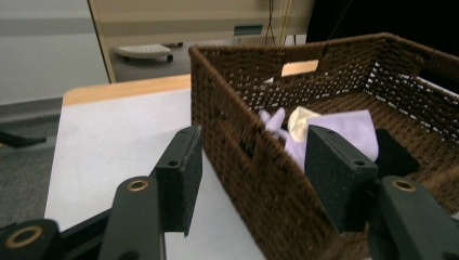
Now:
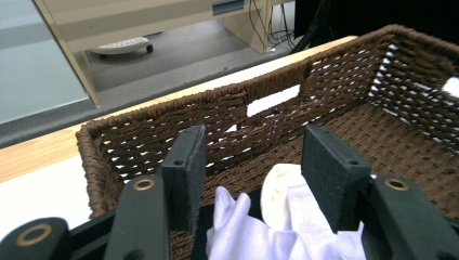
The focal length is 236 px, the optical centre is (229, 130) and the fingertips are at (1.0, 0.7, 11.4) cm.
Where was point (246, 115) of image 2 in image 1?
[281, 72]
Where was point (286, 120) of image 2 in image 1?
[306, 86]
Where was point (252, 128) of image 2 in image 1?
[283, 83]
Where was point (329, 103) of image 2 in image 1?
[337, 82]
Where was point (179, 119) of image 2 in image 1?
[242, 60]
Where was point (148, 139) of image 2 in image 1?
[221, 68]
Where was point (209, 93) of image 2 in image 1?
[263, 47]
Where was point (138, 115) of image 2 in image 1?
[222, 48]
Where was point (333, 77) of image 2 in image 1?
[342, 61]
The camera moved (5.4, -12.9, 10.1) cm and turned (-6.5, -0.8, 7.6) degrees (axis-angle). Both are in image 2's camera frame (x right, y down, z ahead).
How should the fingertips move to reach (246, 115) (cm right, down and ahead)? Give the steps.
Same point in image 1: (281, 72)
Lens distortion: small
With the camera's turn undone = (281, 72) rotated by (6.5, 0.8, -7.6) degrees = (276, 36)
Disparity in y = 36 - 115 = -79 px
Pixels from centre = 36 - 130 = -94 px
Depth = (focal length * move down - pixels from centre * move ahead) / disparity = (236 * (-12.9) - (-94) * 10.1) / (-79) = (-3044.4 - (-949.4)) / (-79) = -2095 / (-79) = 26.5 cm
Right of the camera = (x - centre x) * depth / focal length = (246 - 229) * 26.5 / 236 = 1.9 cm
Down from the camera = (y - centre y) * depth / focal length = (115 - 130) * 26.5 / 236 = -1.7 cm
From the fingertips = (right, down, depth) - fingertips = (1.9, -1.7, 26.5) - (1.0, 0.7, 11.4) = (0.9, -2.4, 15.1) cm
Between the fingers? no
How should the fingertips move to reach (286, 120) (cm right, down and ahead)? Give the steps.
Same point in image 1: (306, 86)
Lens distortion: small
With the camera's turn undone = (306, 86) rotated by (6.5, 0.8, -7.6) degrees = (304, 47)
Disparity in y = 47 - 120 = -73 px
Pixels from centre = 47 - 130 = -83 px
Depth = (focal length * move down - pixels from centre * move ahead) / disparity = (236 * (-12.9) - (-83) * 10.1) / (-73) = (-3044.4 - (-838.3)) / (-73) = -2206.1 / (-73) = 30.2 cm
Right of the camera = (x - centre x) * depth / focal length = (286 - 229) * 30.2 / 236 = 7.3 cm
Down from the camera = (y - centre y) * depth / focal length = (120 - 130) * 30.2 / 236 = -1.3 cm
From the fingertips = (right, down, depth) - fingertips = (7.3, -1.3, 30.2) - (1.0, 0.7, 11.4) = (6.3, -2.0, 18.8) cm
Between the fingers? no
